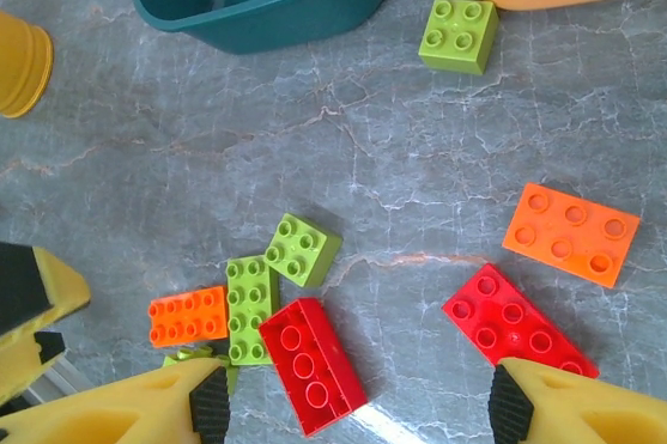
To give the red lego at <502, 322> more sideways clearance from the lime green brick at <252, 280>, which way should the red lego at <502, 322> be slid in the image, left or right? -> Right
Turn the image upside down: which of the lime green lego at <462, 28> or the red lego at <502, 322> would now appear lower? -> The lime green lego
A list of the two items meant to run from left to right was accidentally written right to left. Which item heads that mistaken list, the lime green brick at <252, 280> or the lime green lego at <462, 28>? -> The lime green lego
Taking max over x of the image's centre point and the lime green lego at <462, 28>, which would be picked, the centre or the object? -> The object
